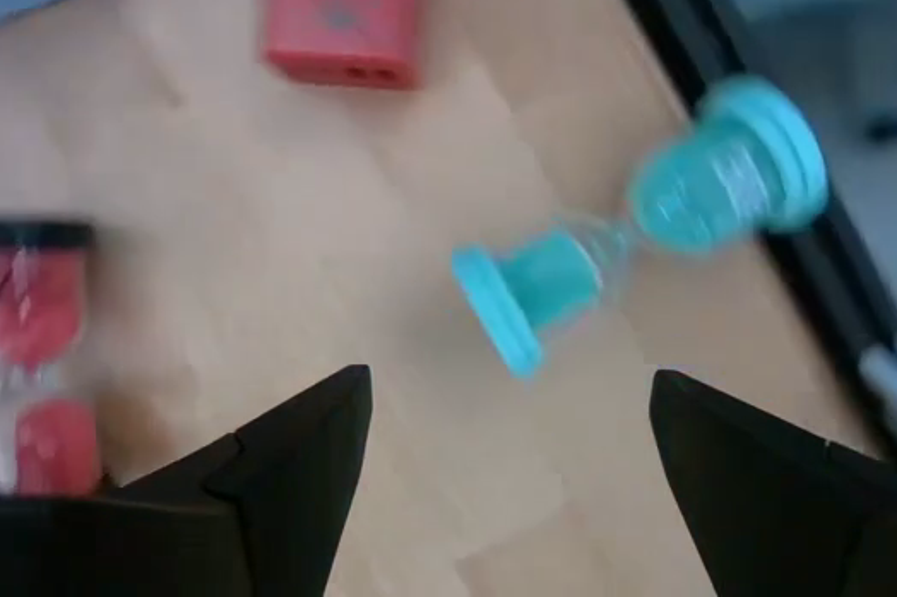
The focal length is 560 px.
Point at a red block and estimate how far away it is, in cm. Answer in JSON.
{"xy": [341, 24], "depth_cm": 15.7}
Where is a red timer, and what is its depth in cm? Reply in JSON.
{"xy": [16, 348], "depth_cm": 16.9}
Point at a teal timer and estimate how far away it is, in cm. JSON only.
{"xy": [641, 238], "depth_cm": 18.5}
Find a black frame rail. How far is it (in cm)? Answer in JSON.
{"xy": [829, 257], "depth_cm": 17.8}
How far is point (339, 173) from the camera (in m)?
0.19
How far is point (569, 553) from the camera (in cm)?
19.3
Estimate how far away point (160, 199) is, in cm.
19.4
